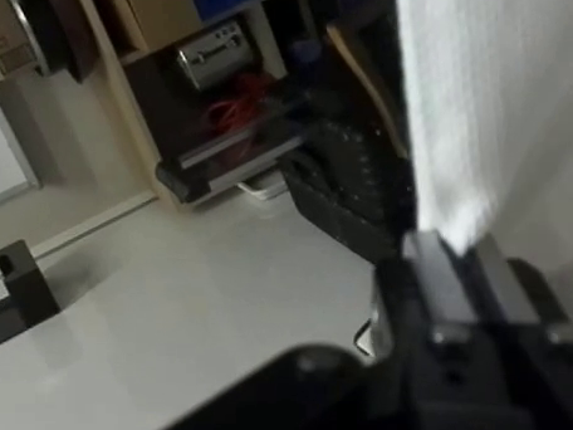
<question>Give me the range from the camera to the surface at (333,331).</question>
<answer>About 145 centimetres.</answer>
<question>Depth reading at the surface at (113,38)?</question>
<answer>198 centimetres.</answer>
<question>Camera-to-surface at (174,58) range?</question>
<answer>The depth is 211 centimetres.</answer>
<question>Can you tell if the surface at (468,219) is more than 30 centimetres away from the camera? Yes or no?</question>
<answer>No</answer>
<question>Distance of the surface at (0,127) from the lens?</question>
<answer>Roughly 217 centimetres.</answer>
